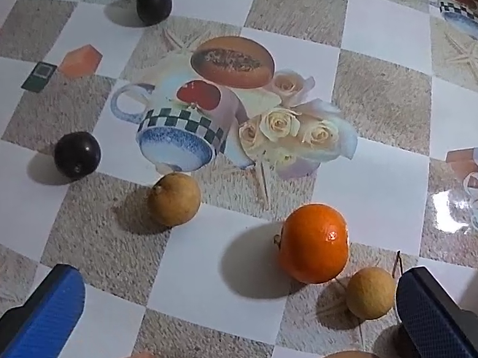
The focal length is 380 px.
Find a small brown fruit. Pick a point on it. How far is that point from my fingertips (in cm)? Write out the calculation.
Where the fingertips would meet: at (236, 255), depth ≈ 13.1 cm
Small brown fruit: at (174, 197), depth ≈ 17.6 cm
Forward = object depth - fingertip depth = 17.6 - 13.1 = 4.5 cm
Right of the fingertips ≈ -2.9 cm
Down from the fingertips ≈ -1.6 cm
Distance = √(forward² + right² + down²) = √(4.5² + (-2.9)² + (-1.6)²) = 5.6 cm
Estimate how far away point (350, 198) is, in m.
0.20
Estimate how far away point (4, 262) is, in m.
0.18
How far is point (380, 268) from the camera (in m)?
0.17
